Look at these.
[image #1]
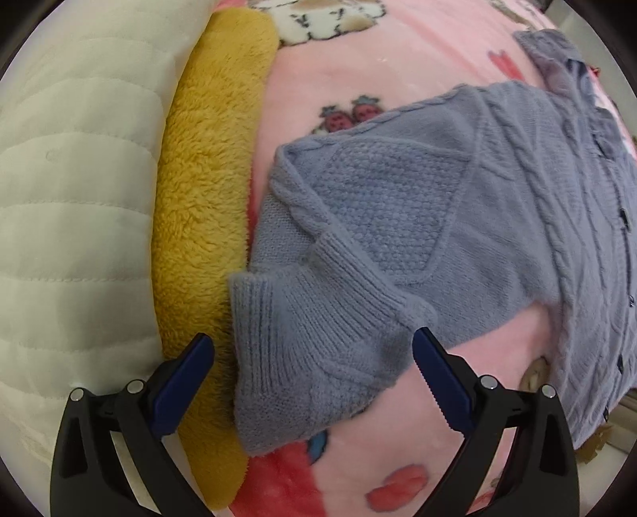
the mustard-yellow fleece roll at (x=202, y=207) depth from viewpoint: 112 mm.
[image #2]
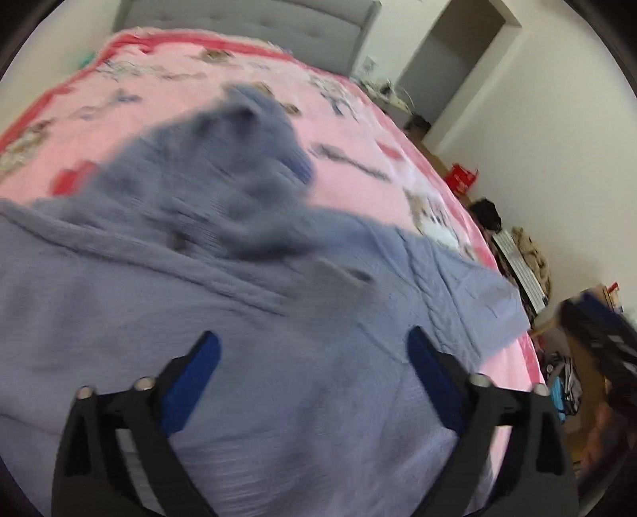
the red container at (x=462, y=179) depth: 1776 mm.
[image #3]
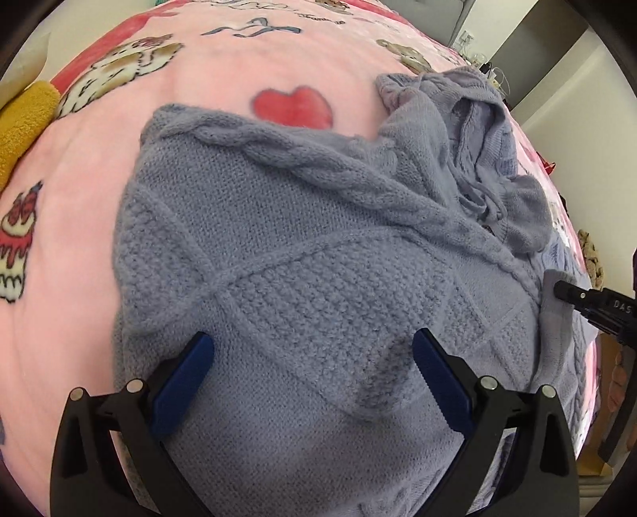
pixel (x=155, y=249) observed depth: 95 mm.
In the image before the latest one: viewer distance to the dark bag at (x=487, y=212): 1466 mm.
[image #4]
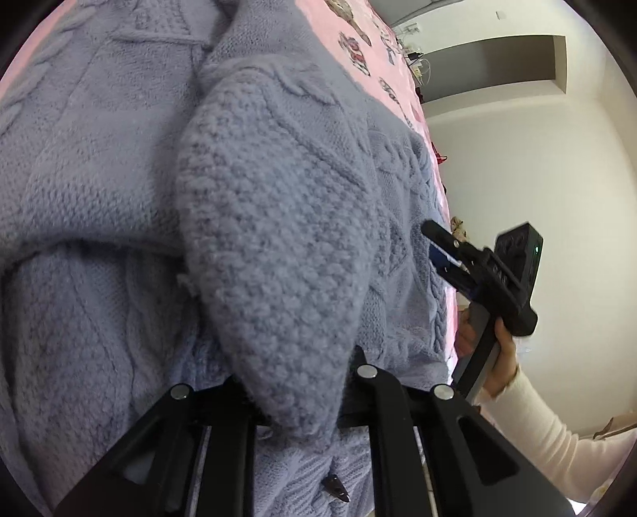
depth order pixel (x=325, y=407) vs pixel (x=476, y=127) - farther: Pixel (x=476, y=127).
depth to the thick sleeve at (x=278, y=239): 75 mm.
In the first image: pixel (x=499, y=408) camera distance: 48 mm.
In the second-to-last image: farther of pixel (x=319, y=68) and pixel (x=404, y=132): Pixel (x=319, y=68).
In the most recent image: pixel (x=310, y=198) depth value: 87 mm.
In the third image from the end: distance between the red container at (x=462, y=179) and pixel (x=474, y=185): 225 mm.
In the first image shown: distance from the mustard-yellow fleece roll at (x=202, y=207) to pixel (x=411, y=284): 126 mm.
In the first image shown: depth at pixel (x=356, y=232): 143 mm.
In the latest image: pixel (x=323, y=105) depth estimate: 100 mm.
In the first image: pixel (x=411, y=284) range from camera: 140 mm.
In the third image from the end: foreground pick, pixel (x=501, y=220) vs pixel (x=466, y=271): Pixel (x=466, y=271).
